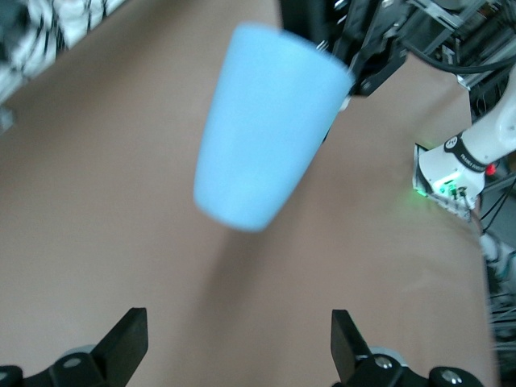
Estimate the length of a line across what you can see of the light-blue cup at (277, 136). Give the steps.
Actual span ≈ 7.0 cm
Edges: (211, 110), (315, 152)
Span in the image = sqrt((315 - 211)^2 + (152 - 110)^2) = 112 px
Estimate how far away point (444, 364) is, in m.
0.69
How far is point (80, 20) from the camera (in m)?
0.58
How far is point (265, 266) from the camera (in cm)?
62.3
